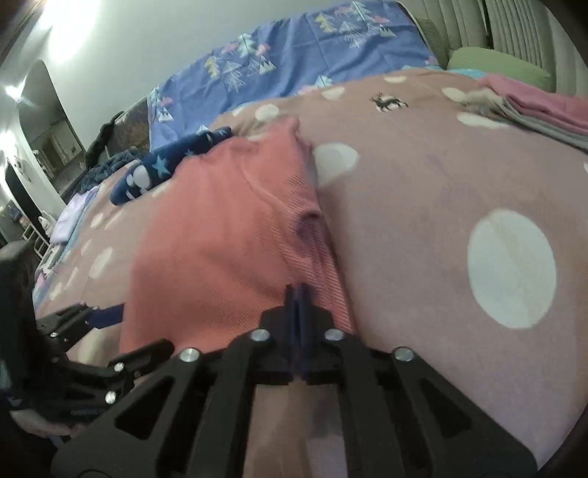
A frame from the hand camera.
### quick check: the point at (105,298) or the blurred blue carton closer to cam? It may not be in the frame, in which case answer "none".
none

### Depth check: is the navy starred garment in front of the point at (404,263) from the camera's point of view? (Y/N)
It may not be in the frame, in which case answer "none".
N.

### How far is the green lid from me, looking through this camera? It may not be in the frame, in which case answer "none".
none

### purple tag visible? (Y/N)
N.

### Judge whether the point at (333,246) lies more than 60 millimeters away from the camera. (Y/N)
Y.

